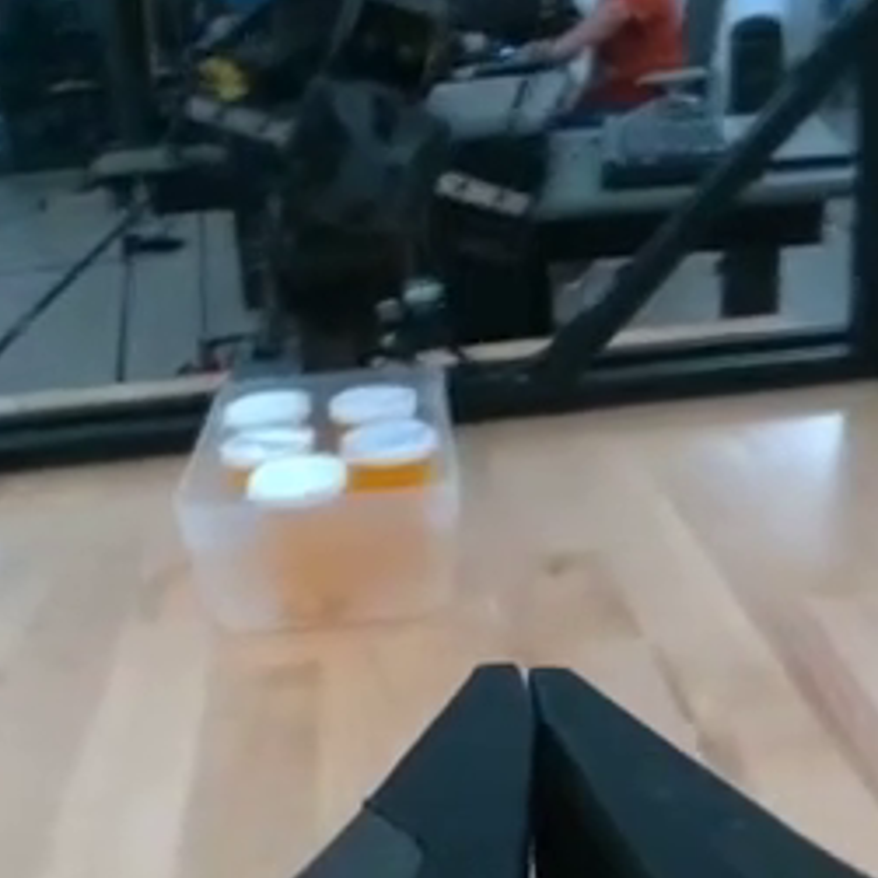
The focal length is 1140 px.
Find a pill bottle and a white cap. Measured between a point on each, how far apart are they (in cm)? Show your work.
Pill bottle: at (390, 449), depth ~ 53.3 cm
White cap: at (295, 480), depth ~ 50.3 cm
Offset in the image plane ~ 4.4 cm
Depth offset = 53.3 - 50.3 = 3.0 cm
Total distance = sqrt(offset in the image plane**2 + depth offset**2) = sqrt(4.4**2 + 3.0**2) = 5.3 cm
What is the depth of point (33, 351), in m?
3.860
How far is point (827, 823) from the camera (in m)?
0.366
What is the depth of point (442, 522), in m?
0.499
